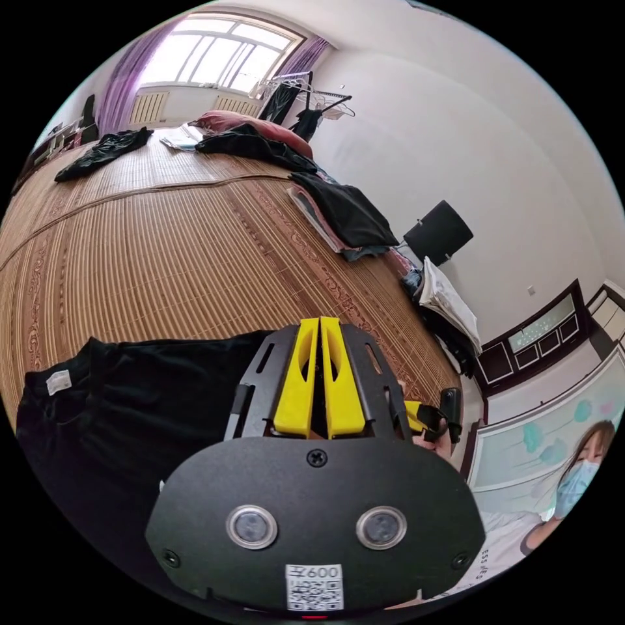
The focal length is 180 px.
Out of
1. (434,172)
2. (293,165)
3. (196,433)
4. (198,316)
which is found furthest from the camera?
(434,172)

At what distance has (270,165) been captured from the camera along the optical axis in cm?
69.3

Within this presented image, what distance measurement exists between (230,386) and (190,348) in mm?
98

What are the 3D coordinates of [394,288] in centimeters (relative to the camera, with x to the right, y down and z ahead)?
(33.1, -13.6, 75.2)

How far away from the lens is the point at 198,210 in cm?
41.4

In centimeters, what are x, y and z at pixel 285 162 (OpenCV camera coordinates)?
(-16.4, -79.9, 73.0)

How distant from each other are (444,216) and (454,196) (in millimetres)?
611

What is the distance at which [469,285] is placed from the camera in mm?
2215

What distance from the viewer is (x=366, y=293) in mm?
585

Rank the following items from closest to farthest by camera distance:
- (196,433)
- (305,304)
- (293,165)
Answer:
(196,433) < (305,304) < (293,165)

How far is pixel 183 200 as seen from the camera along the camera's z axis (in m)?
0.397

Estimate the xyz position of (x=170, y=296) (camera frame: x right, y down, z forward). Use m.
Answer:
(-0.291, -0.045, 0.293)

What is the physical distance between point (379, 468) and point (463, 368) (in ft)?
3.258

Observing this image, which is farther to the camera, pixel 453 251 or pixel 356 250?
pixel 453 251

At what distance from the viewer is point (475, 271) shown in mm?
2071

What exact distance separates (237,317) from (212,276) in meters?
0.115

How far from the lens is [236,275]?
402 mm

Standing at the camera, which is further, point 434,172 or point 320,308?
point 434,172

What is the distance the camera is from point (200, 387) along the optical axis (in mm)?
259

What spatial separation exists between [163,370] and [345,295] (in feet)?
1.536

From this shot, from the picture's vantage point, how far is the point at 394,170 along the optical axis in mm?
2083

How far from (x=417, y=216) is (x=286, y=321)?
9.290ft

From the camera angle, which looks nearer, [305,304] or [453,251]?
[305,304]
